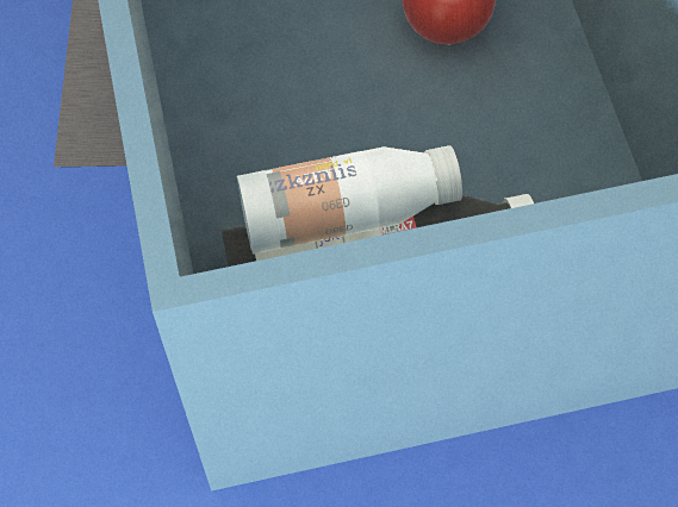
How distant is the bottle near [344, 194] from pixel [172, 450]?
roughly 6.8 in

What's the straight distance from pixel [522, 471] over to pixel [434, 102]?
roughly 9.6 in

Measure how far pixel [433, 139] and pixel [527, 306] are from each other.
roughly 9.4 in

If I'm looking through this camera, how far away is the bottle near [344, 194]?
roughly 27.7 in

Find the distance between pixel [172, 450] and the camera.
roughly 29.4 in

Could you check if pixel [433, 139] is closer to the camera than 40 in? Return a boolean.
true

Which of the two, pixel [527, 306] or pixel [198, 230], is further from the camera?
pixel [198, 230]

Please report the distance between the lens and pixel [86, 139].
roughly 33.3 in

